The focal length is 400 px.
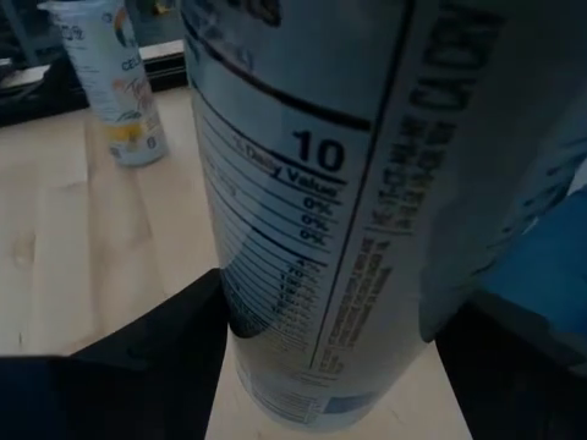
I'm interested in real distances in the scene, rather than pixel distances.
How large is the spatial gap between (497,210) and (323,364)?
0.048m

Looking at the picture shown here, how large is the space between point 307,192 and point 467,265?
0.094 ft

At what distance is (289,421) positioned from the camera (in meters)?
0.111

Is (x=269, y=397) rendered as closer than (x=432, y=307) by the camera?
No

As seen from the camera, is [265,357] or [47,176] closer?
[265,357]

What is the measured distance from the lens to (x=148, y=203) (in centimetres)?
36.9

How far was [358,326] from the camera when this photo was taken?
7.1 centimetres

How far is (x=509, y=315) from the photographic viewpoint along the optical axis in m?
0.076

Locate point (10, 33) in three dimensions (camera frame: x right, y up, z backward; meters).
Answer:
(-1.727, 1.139, -2.447)

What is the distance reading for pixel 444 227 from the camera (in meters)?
0.053

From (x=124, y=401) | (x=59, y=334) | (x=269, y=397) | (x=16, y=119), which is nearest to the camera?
(x=124, y=401)

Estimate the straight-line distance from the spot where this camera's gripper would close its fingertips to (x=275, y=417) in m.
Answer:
0.041

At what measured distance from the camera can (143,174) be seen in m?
0.404

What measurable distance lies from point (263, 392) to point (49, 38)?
2.688 m

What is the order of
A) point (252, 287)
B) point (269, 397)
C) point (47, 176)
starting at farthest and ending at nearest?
point (47, 176) → point (269, 397) → point (252, 287)

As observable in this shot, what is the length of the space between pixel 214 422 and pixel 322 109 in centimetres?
22.2

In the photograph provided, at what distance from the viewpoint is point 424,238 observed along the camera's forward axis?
0.054m

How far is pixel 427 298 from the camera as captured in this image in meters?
0.066

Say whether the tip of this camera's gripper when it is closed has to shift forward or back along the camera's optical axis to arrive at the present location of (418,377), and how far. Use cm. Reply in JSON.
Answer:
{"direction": "forward", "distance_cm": 12.5}

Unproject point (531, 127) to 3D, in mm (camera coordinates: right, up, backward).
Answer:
(26, 10, -42)

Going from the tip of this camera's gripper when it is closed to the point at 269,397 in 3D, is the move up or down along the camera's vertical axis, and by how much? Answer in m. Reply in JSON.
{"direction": "down", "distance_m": 0.027}

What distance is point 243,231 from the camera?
6.4 centimetres

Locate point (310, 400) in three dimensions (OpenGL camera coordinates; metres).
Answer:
(0.004, -0.044, -0.096)

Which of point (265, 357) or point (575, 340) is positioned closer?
point (575, 340)

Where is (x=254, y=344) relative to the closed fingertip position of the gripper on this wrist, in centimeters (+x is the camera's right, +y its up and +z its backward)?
(-2.1, -0.7, 2.1)

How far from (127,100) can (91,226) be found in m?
0.117

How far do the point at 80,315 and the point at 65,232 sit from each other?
0.321 ft
